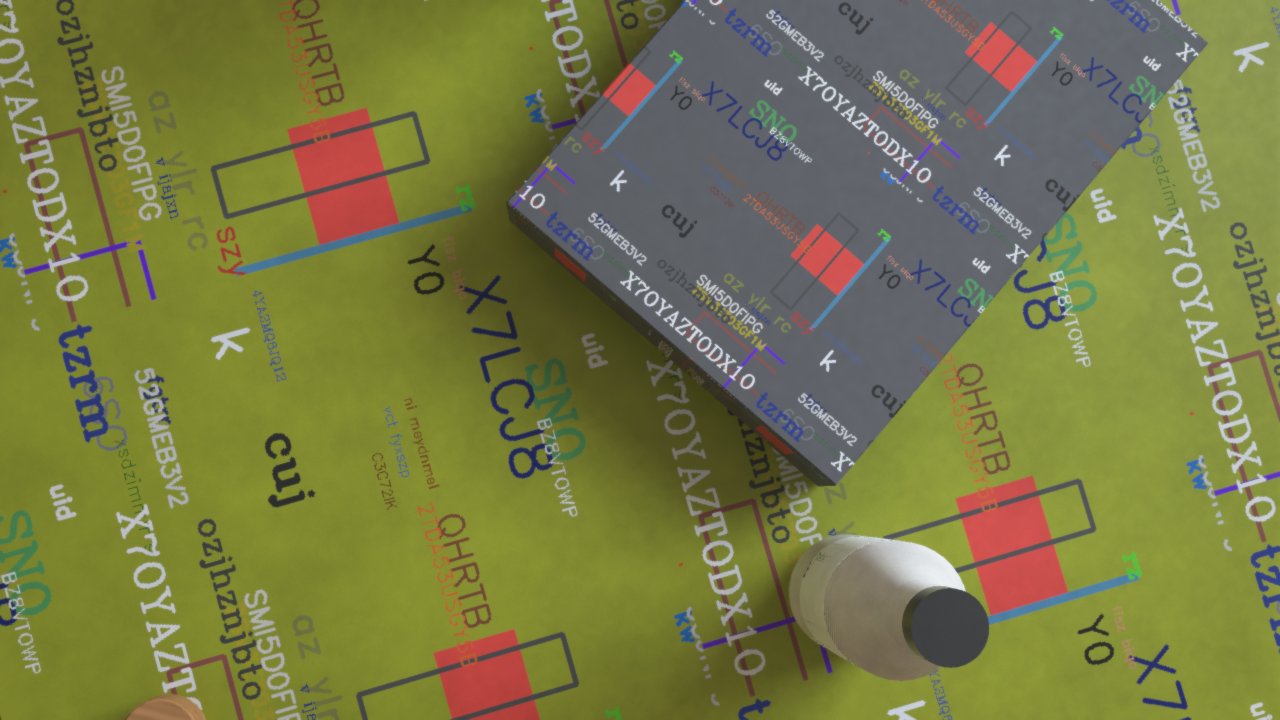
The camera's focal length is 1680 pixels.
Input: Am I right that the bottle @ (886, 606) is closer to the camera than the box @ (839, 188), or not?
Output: yes
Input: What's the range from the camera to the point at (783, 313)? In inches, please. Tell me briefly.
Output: Its depth is about 32.3 inches.
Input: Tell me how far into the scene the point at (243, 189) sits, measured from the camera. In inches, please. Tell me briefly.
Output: Roughly 34.3 inches.
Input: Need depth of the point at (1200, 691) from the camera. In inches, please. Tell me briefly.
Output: That's 34.4 inches.
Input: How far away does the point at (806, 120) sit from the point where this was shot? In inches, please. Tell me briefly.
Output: Approximately 32.6 inches.
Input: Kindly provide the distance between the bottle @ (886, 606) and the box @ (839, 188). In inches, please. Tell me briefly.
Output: Approximately 9.1 inches.
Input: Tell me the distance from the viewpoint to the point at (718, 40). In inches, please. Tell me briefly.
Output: 32.6 inches, roughly.
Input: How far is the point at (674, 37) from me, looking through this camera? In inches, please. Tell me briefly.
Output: Its depth is about 32.6 inches.
